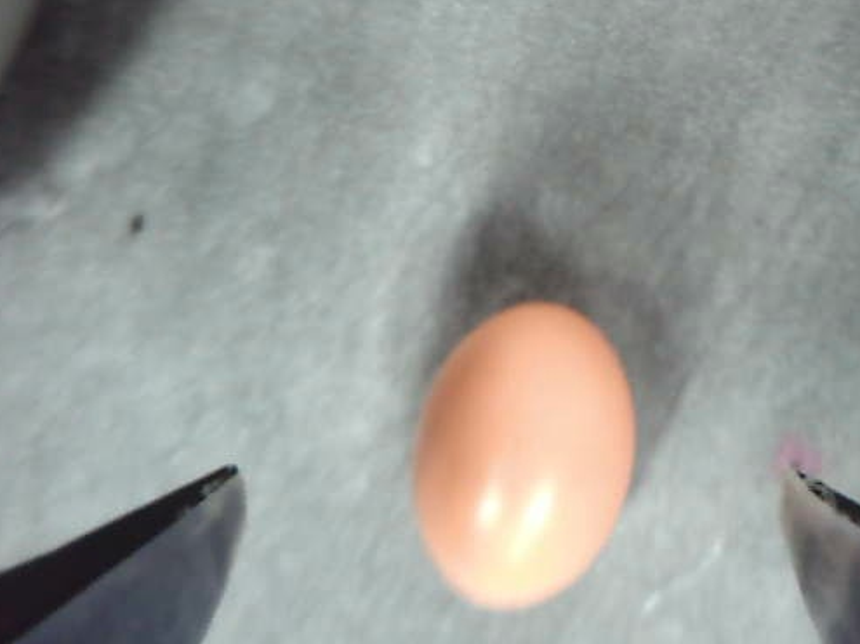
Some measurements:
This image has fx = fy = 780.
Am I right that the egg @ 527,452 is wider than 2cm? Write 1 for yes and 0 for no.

1

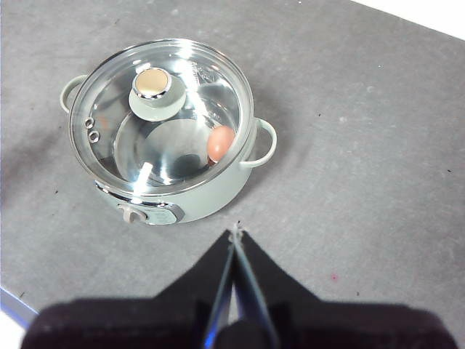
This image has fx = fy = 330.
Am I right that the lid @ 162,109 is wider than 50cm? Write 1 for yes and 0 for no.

0

